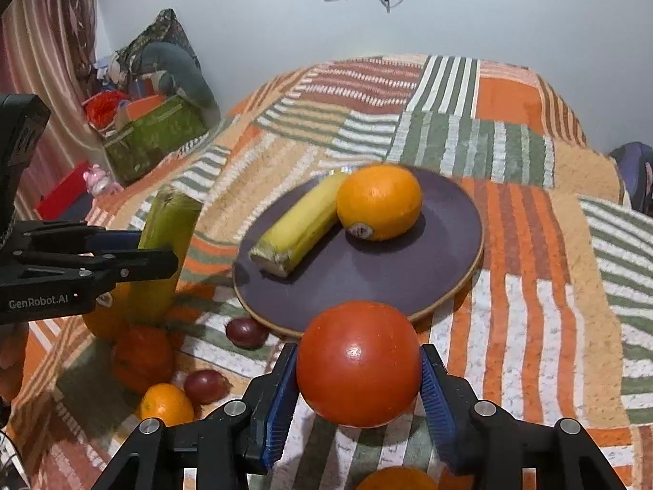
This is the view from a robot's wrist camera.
[request] If an editor dragged the two together until they overlapped, respecting occlusion by depth, which of the red tomato at column 359, row 361 or the orange at column 377, row 201 would get covered?
[reply] the orange
[request] Does the orange at column 377, row 201 fail to be farther from the camera than the red tomato at column 359, row 361?
[reply] no
